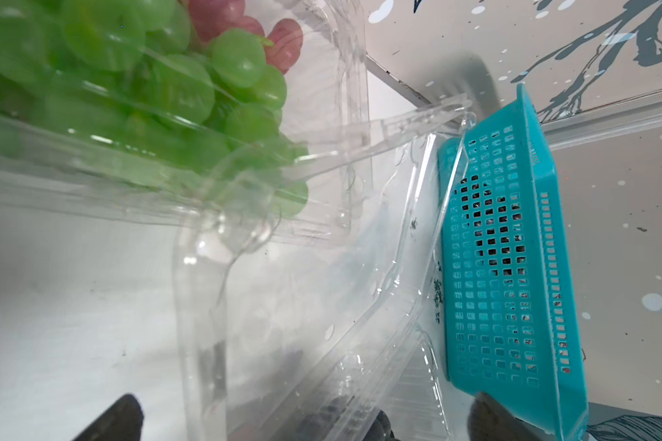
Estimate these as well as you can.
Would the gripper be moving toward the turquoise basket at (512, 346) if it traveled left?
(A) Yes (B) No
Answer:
B
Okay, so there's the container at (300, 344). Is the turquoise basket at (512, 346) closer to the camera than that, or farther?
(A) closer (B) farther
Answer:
B
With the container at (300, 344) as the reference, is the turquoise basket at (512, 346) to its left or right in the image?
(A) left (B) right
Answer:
B
